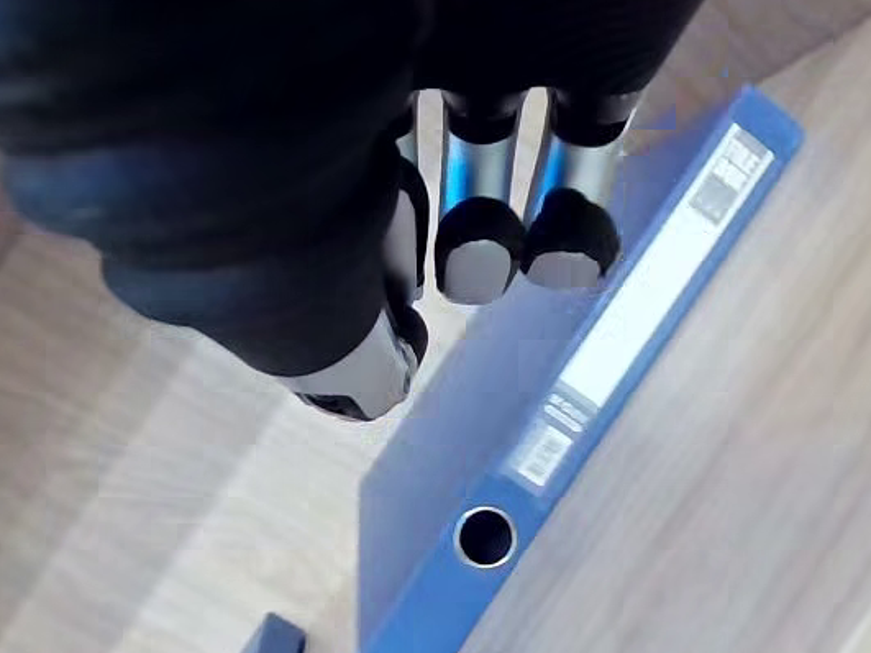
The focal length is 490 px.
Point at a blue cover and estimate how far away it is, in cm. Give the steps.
Pixel: (401, 555)
Edges: (360, 640), (718, 111)
Span in pixels = √((718 − 360)² + (640 − 111)²) = 639 px
Real span ≈ 32.9 cm
Depth = focal length × real span / span in pixels = 490 × 32.9 / 639 = 25.2 cm
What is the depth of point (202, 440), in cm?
42.4
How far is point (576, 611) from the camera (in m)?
0.187
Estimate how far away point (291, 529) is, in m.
0.438
